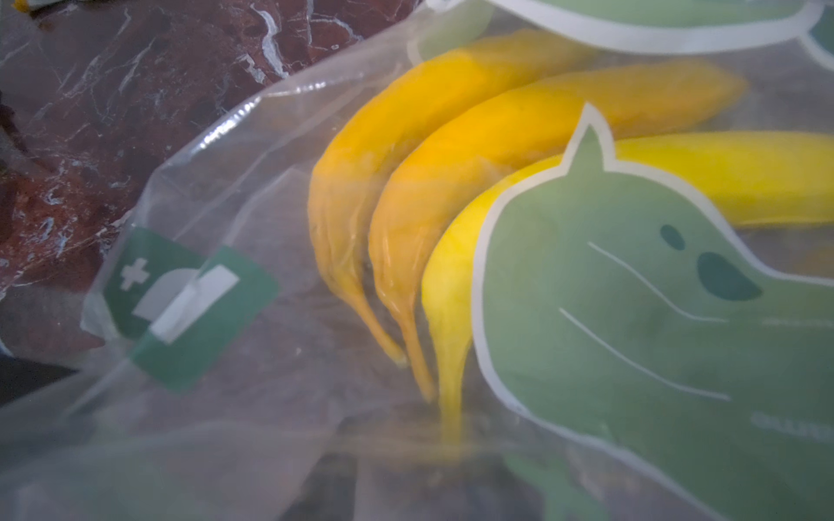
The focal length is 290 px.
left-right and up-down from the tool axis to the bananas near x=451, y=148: Right: 0.6 in and up: 2.9 in.
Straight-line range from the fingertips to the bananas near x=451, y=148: 3.7 in.
